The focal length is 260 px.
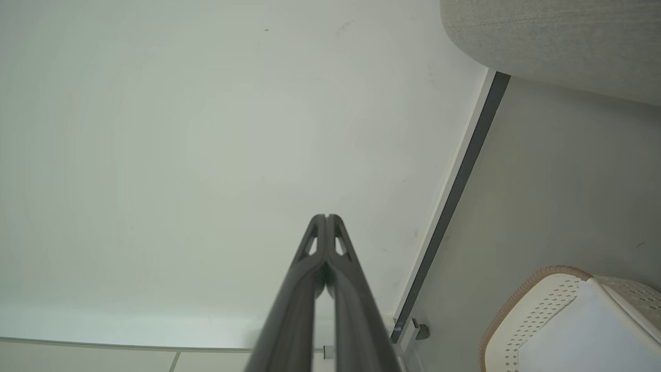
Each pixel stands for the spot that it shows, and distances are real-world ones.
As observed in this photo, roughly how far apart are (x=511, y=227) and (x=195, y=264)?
3.167 ft

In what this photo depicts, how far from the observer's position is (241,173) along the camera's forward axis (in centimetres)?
71.3

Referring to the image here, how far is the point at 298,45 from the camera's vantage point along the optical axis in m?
0.556

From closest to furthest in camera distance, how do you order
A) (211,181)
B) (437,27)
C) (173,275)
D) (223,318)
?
(437,27) < (211,181) < (173,275) < (223,318)

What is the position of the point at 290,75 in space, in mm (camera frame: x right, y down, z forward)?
(-91, -305, 587)

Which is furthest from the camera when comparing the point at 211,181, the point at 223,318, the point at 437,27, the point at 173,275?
the point at 223,318

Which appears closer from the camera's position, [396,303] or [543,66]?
[543,66]

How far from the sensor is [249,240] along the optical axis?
841 millimetres

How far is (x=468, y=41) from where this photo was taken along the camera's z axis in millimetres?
309

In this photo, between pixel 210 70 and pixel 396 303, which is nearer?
pixel 210 70

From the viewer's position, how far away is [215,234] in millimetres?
819

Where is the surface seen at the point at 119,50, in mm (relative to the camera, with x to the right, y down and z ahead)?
(-464, -341, 531)

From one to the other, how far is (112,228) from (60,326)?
71.0cm

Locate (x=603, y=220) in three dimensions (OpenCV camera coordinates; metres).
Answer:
(0.466, 0.026, 0.402)

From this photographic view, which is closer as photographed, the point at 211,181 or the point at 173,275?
the point at 211,181

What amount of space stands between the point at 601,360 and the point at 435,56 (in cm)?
65.0

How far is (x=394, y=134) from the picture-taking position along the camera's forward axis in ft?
2.235

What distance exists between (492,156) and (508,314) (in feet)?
1.377

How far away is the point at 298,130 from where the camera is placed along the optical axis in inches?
25.95

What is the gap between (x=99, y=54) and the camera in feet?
1.739

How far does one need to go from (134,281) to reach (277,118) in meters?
0.817

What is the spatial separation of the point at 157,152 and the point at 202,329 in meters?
0.812

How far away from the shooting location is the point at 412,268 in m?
0.962
